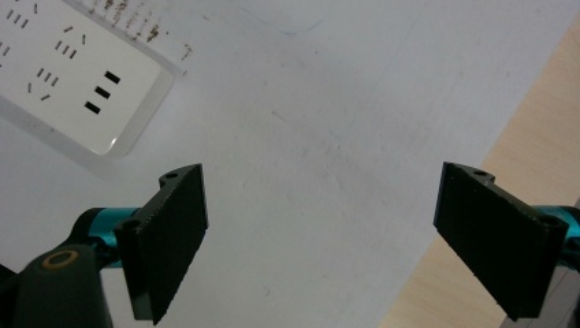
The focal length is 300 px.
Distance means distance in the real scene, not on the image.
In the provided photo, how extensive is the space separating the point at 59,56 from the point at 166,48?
0.257ft

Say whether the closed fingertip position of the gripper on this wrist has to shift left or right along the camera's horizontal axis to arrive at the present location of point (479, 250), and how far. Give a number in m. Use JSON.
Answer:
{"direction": "right", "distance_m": 0.044}

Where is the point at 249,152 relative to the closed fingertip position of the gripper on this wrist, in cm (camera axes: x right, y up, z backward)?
(-4.4, 1.6, -15.1)

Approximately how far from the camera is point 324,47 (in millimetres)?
266

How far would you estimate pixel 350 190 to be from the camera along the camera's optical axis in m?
0.27

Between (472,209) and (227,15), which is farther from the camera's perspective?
(227,15)

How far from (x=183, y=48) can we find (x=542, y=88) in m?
0.34

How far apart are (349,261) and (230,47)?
219 millimetres

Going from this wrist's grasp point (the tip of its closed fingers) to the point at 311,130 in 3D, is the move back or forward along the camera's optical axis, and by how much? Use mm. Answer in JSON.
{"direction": "forward", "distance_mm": 153}

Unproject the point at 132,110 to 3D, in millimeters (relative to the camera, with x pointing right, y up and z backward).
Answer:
(-122, 42, -230)

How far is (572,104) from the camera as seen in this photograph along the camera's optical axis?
0.942 ft

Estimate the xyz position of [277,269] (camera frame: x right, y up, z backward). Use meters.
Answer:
(-0.011, -0.095, -0.265)

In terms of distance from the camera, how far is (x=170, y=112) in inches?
10.24

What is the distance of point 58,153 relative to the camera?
0.841 ft

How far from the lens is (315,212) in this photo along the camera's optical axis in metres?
0.27

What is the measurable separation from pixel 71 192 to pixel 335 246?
23.7cm

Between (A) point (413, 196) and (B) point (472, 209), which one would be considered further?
(A) point (413, 196)

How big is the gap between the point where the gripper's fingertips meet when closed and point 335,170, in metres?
0.16

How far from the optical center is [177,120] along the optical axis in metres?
0.26

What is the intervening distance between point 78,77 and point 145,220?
0.728 feet

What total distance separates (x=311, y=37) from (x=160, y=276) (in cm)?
24.4

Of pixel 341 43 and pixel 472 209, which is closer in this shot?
pixel 472 209

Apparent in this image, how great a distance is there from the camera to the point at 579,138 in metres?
0.29

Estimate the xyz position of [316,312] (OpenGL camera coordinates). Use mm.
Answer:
(24, -134, -267)

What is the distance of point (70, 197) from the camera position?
10.13 inches
